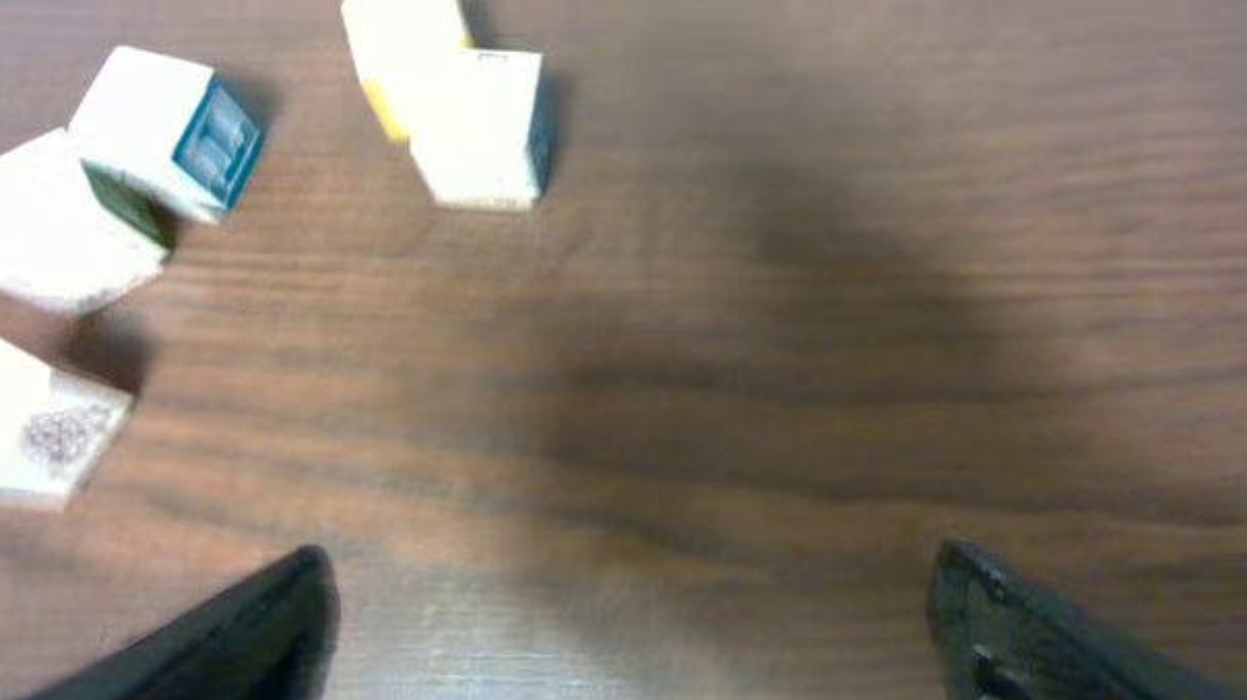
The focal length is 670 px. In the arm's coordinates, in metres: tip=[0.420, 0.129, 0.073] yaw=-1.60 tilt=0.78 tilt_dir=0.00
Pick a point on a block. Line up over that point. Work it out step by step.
Block: at (164, 124)
Spot straight below the gripper: (627, 605)
Gap right in the picture ≈ -0.125 m
Gap up in the picture ≈ 0.119 m
Picture right, in the arm's axes = (cos(yaw), sin(yaw)) = (cos(-1.60), sin(-1.60)) = (-0.029, -1.000)
Picture up, in the arm's axes = (-sin(yaw), cos(yaw)) = (1.000, -0.029)
Move = gap right × picture right + gap up × picture up = -0.125 × (-0.029, -1.000) + 0.119 × (1.000, -0.029) = (0.123, 0.122) m
Target = tip + move = (0.420, 0.129) + (0.123, 0.122) = (0.543, 0.251) m
Distance to move = √(0.123² + 0.122²) = 0.173 m
Lined up to begin with (within 0.02 m)? 0.173 ≥ 0.02, so no
